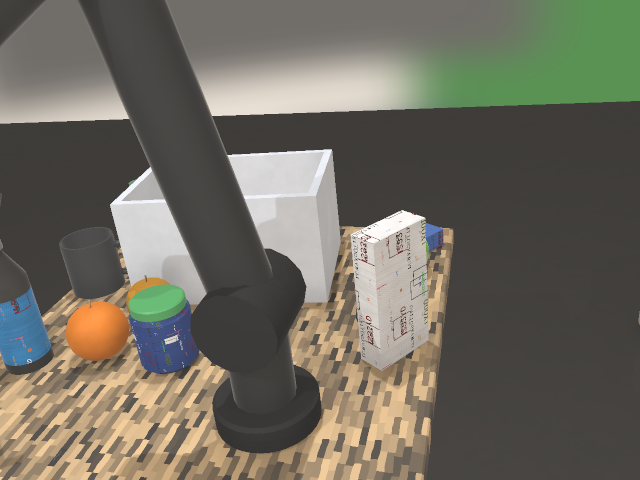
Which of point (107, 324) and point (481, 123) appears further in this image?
point (481, 123)

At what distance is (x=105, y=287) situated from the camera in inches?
40.11

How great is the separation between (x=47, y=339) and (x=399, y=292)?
485 millimetres

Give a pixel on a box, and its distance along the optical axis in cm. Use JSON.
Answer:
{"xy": [391, 287], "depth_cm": 74.7}

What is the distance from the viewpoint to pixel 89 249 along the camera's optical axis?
98.5 cm

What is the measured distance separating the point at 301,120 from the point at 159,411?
483.1 cm

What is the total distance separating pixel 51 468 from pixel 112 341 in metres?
0.19

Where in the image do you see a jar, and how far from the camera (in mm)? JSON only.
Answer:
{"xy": [162, 328], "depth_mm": 785}

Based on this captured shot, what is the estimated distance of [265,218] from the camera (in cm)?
89.1

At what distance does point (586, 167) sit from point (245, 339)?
3655mm

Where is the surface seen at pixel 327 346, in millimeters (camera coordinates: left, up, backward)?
(-10, -141, -839)

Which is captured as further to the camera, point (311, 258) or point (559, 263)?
point (559, 263)

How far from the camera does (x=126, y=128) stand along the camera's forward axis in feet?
18.94

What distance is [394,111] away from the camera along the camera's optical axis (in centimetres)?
539.4

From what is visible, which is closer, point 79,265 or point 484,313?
point 79,265

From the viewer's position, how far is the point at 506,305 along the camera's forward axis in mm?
2569

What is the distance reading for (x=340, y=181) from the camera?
402.0 cm

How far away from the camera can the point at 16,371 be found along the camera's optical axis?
848mm

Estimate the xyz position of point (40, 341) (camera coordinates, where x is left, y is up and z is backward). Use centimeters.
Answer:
(37.4, -13.6, -85.1)
